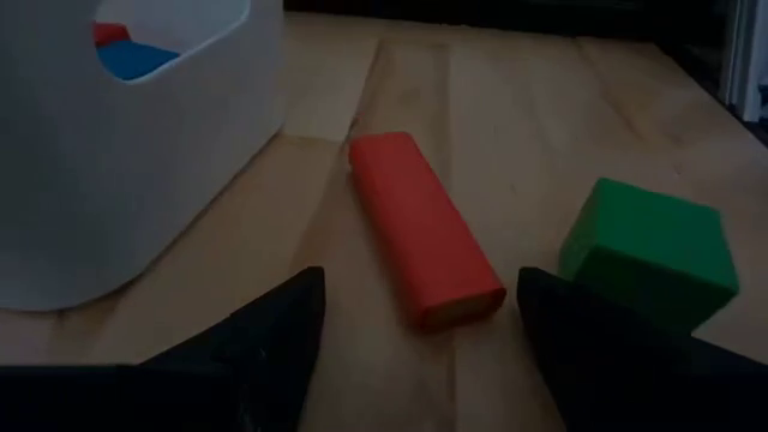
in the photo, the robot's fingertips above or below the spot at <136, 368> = above
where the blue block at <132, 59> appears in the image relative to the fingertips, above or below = above
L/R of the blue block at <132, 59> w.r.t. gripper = left
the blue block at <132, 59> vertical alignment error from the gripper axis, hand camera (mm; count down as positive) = -62
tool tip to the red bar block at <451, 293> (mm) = 13
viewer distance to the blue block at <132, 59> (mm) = 140
